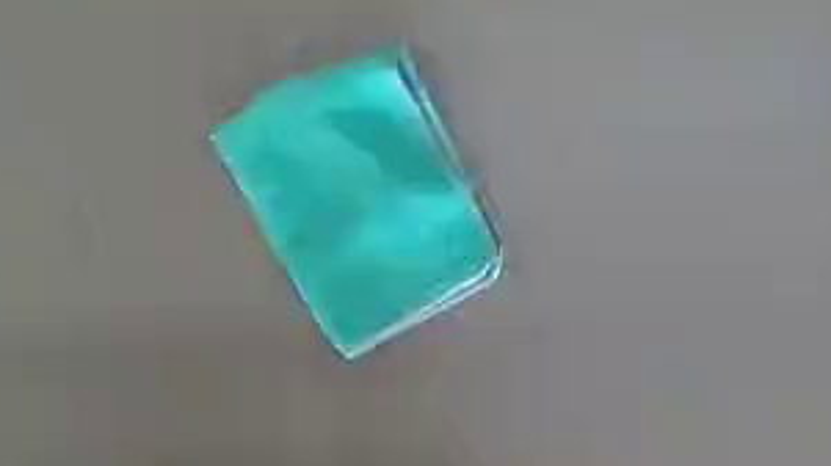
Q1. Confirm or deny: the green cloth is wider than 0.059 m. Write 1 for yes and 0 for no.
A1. 1

